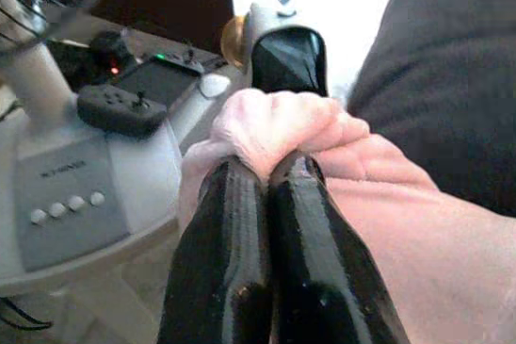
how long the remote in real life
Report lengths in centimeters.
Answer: Roughly 9.4 cm.
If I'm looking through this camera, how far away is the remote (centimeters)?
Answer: Roughly 40.8 cm.
